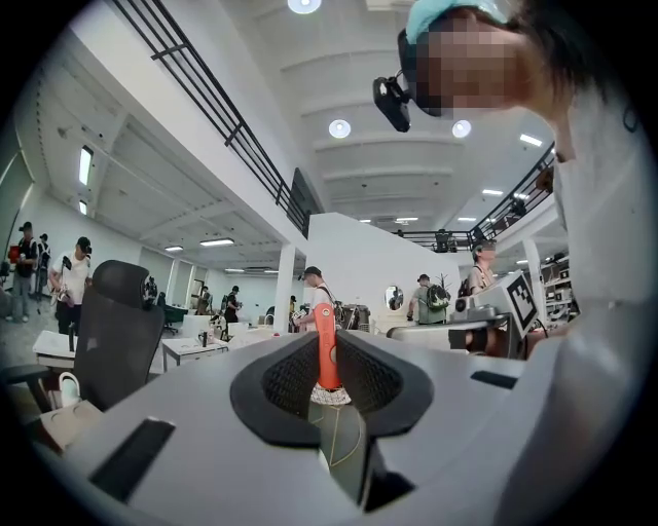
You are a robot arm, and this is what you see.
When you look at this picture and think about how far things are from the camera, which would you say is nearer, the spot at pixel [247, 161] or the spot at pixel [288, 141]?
spot at pixel [247, 161]
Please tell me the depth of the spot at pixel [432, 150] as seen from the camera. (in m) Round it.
4.1
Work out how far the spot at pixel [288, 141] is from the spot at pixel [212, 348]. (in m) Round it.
4.4
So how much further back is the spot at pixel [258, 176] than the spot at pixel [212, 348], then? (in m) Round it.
1.1
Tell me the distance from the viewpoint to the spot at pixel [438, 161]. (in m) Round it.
4.4
